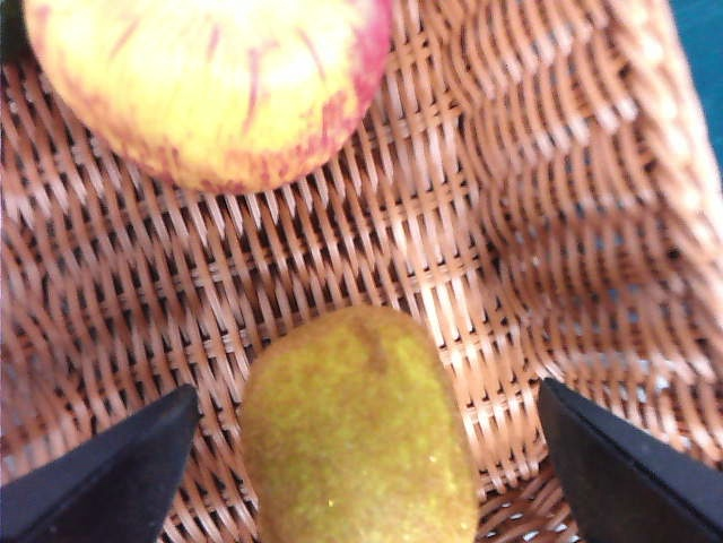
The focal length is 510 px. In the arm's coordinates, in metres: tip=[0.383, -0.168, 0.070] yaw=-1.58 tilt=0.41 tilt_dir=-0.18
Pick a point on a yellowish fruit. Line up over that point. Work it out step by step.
Yellowish fruit: at (359, 434)
Where the gripper would land: (374, 395)
Offset right in the image ≈ -0.005 m
Offset up in the image ≈ -0.006 m
Image right, in the arm's axes = (cos(yaw), sin(yaw)) = (cos(-1.58), sin(-1.58)) = (-0.009, -1.000)
Image up, in the arm's axes = (-sin(yaw), cos(yaw)) = (1.000, -0.009)
Move = offset right × image right + offset up × image up = -0.005 × (-0.009, -1.000) + (-0.006) × (1.000, -0.009) = (-0.006, 0.005) m
New position = tip + move = (0.383, -0.168) + (-0.006, 0.005) = (0.377, -0.163) m
Length of the move = √((-0.006)² + 0.005²) = 0.008 m
Lined up before the move (within 0.02 m)? 0.008 < 0.02, so yes
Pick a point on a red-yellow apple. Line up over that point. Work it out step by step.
Red-yellow apple: at (216, 79)
Where the gripper would land: (374, 395)
Offset right in the image ≈ -0.031 m
Offset up in the image ≈ 0.061 m
Image right, in the arm's axes = (cos(yaw), sin(yaw)) = (cos(-1.58), sin(-1.58)) = (-0.009, -1.000)
Image up, in the arm's axes = (-sin(yaw), cos(yaw)) = (1.000, -0.009)
Move = offset right × image right + offset up × image up = -0.031 × (-0.009, -1.000) + 0.061 × (1.000, -0.009) = (0.061, 0.030) m
New position = tip + move = (0.383, -0.168) + (0.061, 0.030) = (0.444, -0.138) m
Length of the move = √(0.061² + 0.030²) = 0.068 m
Lined up before the move (within 0.02 m)? 0.068 ≥ 0.02, so no
